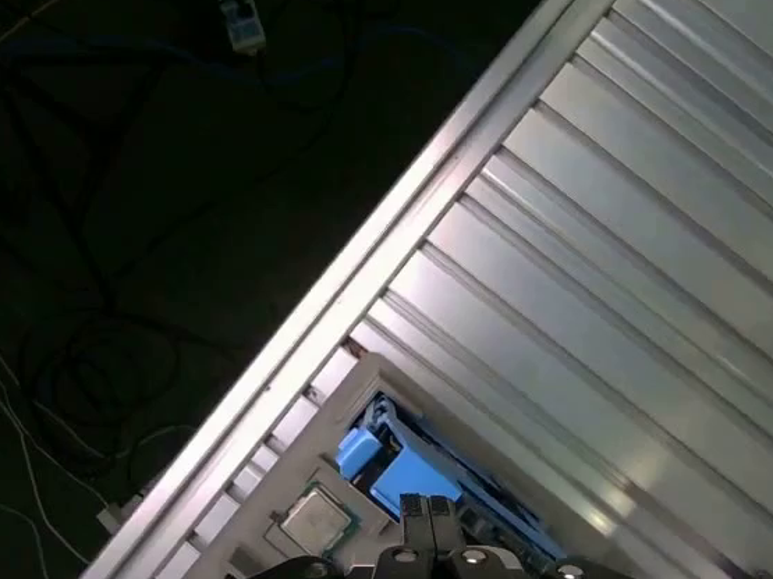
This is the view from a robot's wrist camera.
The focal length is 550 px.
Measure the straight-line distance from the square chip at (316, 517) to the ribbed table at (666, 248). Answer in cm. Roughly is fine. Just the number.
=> 28
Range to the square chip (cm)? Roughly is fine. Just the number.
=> 33
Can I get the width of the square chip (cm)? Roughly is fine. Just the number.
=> 4
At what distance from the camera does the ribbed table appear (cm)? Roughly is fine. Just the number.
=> 36
